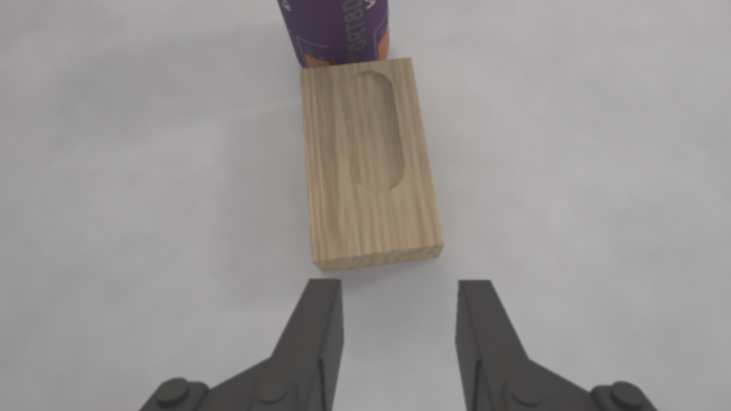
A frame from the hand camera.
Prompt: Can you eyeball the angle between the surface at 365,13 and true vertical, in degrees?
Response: 0 degrees

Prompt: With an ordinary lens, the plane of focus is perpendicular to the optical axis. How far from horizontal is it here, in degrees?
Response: 18 degrees

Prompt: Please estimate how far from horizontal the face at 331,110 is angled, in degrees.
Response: 0 degrees

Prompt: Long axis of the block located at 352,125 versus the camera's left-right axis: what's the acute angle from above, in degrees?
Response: 84 degrees

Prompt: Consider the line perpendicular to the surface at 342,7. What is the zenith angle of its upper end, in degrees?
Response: 90 degrees

